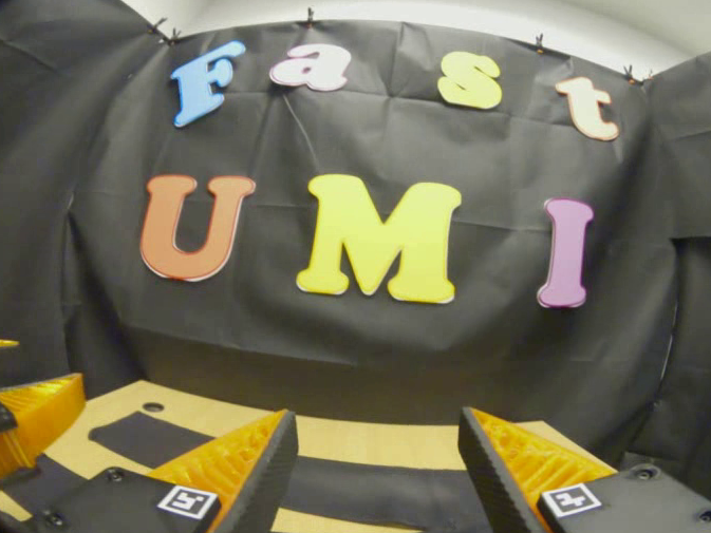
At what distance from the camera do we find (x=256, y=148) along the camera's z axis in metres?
0.857

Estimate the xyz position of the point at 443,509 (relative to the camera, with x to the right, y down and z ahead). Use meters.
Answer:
(0.133, 0.435, 0.399)

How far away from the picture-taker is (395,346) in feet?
2.495

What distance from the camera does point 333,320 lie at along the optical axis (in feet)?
2.526

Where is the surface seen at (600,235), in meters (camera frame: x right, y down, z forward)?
(0.700, -0.110, 0.797)

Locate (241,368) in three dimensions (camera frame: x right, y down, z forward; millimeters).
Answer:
(-287, 285, 781)

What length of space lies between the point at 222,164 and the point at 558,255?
0.943 metres

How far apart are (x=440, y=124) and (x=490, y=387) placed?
2.679 ft

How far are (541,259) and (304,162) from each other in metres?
0.669

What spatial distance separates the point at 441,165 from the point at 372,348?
1.806ft

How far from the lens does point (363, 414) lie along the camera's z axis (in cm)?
77.5

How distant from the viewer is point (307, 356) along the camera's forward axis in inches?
30.46

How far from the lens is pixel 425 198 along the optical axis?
80.4 cm

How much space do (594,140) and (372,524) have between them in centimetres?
124.8

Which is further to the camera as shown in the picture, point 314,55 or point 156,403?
point 314,55

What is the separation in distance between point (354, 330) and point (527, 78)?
1.069 metres

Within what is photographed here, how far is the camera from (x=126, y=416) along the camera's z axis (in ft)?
1.994

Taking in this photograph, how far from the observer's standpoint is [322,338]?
77.3 cm

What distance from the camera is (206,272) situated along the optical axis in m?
0.803
